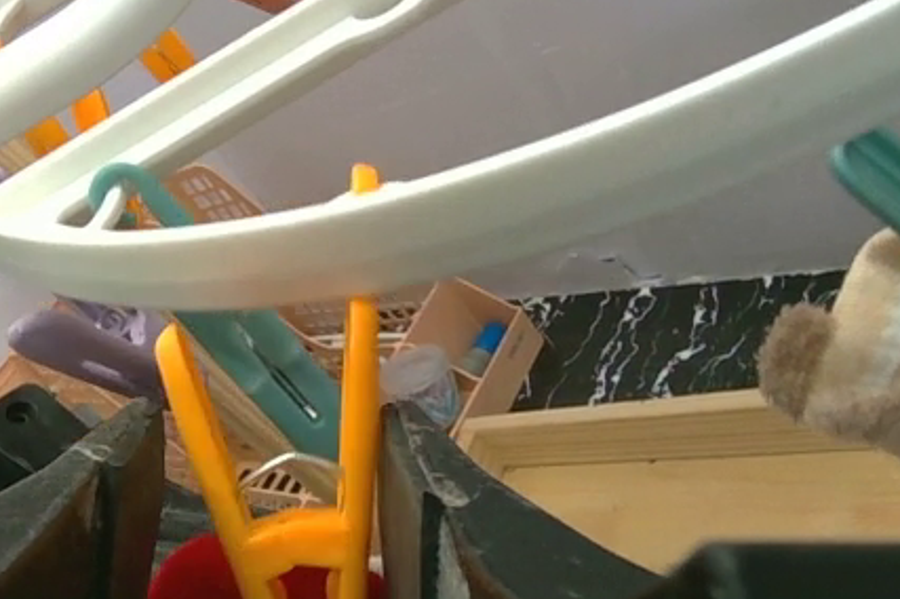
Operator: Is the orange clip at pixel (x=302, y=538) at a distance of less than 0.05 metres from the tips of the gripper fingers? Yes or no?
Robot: Yes.
